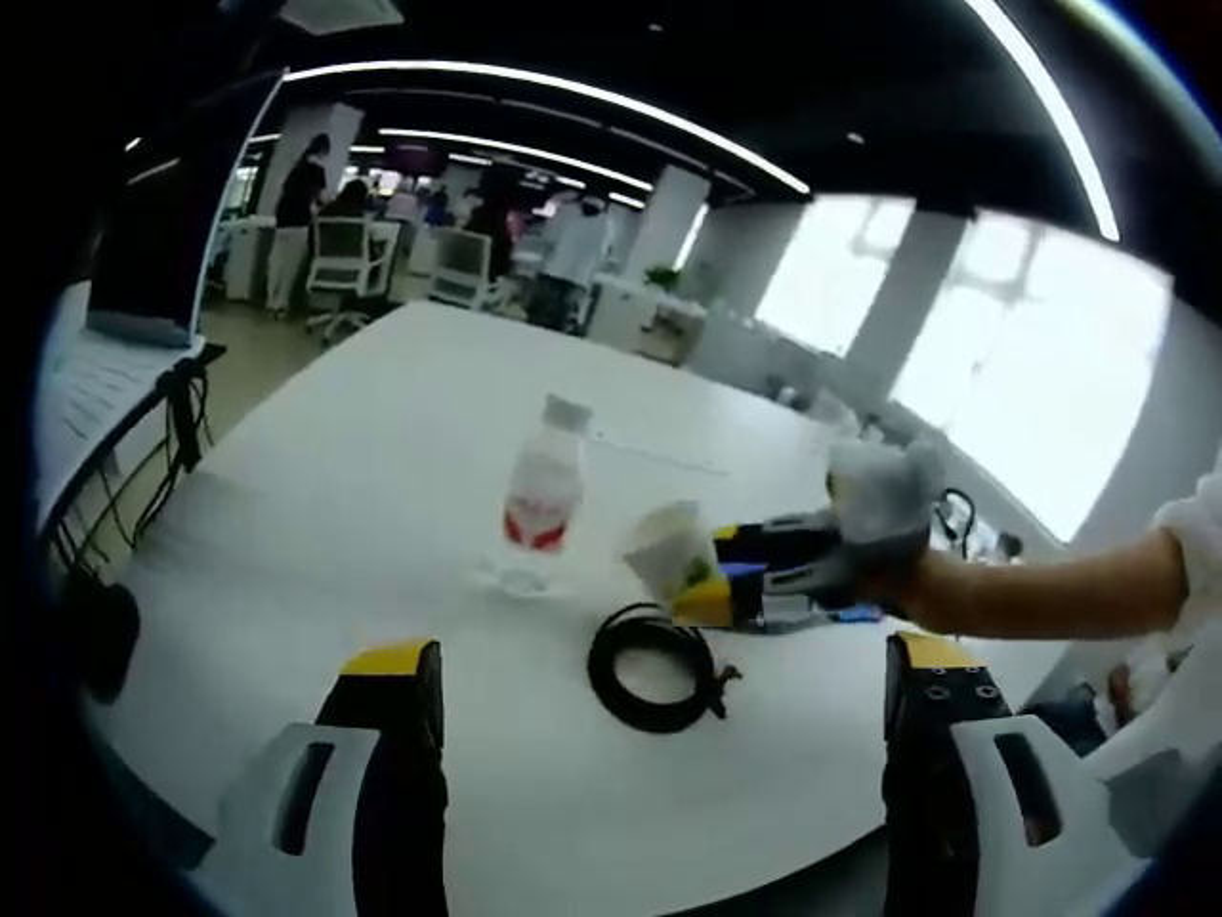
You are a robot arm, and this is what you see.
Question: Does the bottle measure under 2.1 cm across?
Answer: Nope

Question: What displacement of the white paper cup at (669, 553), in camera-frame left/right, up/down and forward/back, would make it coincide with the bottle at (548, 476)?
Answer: Left 8.0 cm, up 5.2 cm and back 0.8 cm

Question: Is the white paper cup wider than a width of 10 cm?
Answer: Nope

